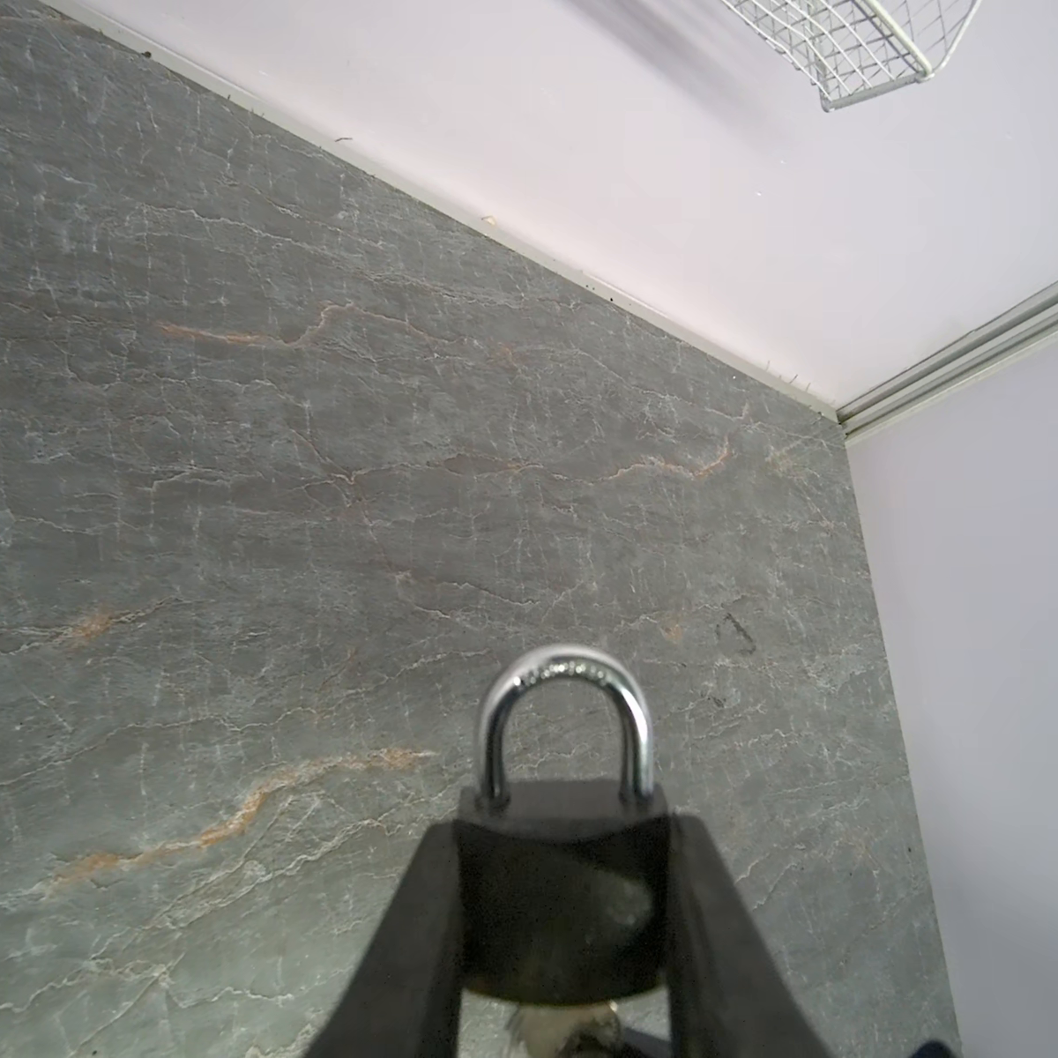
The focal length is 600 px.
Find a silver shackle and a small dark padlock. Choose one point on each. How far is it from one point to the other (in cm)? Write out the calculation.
Silver shackle: at (549, 663), depth ≈ 8.7 cm
Small dark padlock: at (561, 846), depth ≈ 8.3 cm
Gap in the image plane ≈ 2.3 cm
Depth gap = 8.7 - 8.3 = 0.4 cm
Total distance = √(gap in the image plane² + depth gap²) = √(2.3² + 0.4²) = 2.3 cm
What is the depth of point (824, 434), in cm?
72.7
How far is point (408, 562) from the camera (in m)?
0.39
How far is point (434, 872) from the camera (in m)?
0.08
